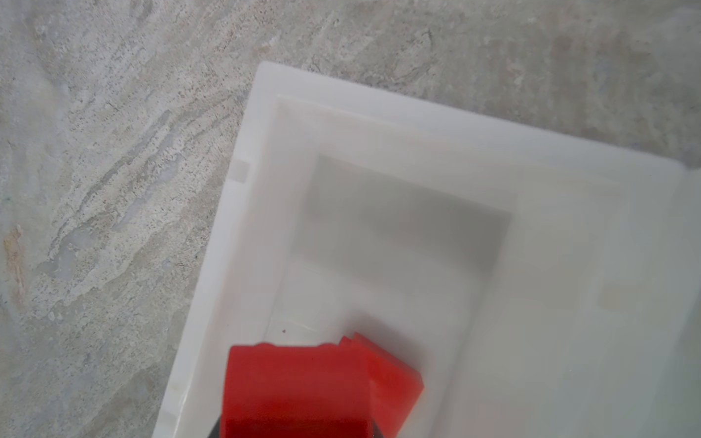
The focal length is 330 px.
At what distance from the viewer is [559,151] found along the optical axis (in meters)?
0.10

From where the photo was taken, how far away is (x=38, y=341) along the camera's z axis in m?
0.20

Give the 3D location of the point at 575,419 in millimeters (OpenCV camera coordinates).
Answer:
(58, 50, 95)

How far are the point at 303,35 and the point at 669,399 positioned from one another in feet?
0.78

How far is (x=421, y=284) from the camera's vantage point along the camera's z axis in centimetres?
17.6

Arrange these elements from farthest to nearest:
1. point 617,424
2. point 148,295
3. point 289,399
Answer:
1. point 148,295
2. point 617,424
3. point 289,399

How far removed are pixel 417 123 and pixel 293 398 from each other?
0.256 feet

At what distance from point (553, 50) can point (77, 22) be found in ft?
0.94

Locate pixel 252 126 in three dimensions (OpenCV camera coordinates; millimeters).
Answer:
(-34, -29, 110)

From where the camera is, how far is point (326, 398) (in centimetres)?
6.7

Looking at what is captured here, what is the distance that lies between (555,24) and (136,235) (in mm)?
252

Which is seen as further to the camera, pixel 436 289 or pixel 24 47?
pixel 24 47

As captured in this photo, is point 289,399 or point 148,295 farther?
point 148,295

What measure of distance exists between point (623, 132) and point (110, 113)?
28.3cm

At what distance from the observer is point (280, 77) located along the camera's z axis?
10.9 centimetres

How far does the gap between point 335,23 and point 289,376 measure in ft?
0.59

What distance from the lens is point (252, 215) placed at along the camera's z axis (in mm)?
110

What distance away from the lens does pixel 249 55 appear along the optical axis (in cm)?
19.5

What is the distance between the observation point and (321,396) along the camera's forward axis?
67mm

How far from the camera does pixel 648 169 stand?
9.7cm

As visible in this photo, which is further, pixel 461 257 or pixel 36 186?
pixel 36 186

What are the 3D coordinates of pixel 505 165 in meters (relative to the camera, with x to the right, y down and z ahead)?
(0.043, -0.014, 0.105)

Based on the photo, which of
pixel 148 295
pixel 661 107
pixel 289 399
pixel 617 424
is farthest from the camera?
pixel 148 295
